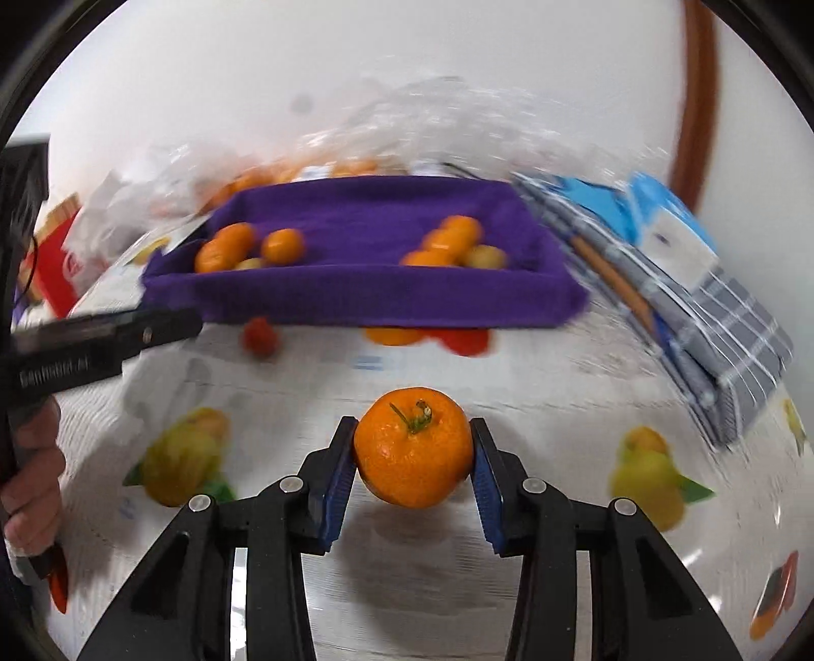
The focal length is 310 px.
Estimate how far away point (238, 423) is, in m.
0.145
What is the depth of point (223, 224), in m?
0.278
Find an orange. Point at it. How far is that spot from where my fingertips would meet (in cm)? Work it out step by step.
Where the fingertips would meet: pixel (415, 432), depth: about 12.9 cm
Orange: pixel (413, 437), depth: about 9.3 cm
Ahead = object depth - fingertip depth = 9.3 - 12.9 = -3.6 cm
Right of the fingertips: about -0.1 cm
Down from the fingertips: about -0.9 cm
Distance = sqrt(ahead^2 + right^2 + down^2) = sqrt((-3.6)^2 + (-0.1)^2 + (-0.9)^2) = 3.7 cm
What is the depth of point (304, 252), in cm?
25.8
